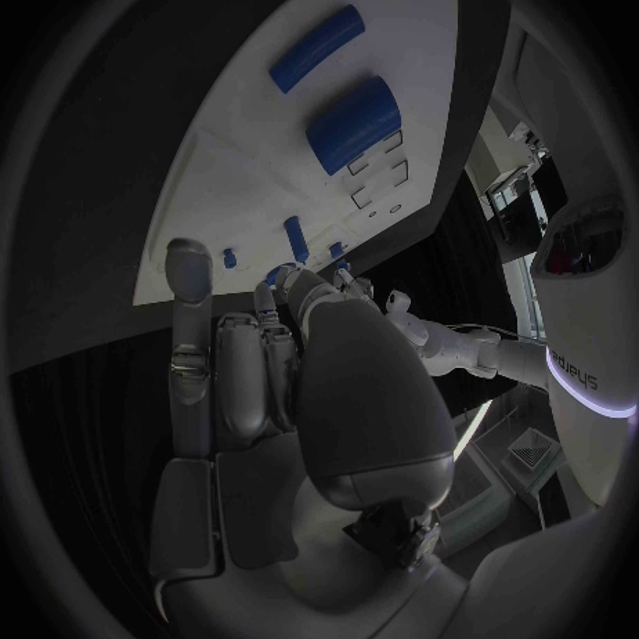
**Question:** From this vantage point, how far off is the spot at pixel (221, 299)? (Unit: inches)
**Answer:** 12.7in

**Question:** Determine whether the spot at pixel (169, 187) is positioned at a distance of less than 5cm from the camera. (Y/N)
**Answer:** N

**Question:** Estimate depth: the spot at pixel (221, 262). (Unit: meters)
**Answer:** 0.186m

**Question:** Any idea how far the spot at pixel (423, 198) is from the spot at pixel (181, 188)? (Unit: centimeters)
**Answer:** 37.4cm

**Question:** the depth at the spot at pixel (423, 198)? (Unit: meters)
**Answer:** 0.298m

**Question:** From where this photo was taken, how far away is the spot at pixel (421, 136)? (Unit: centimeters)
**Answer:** 14.3cm

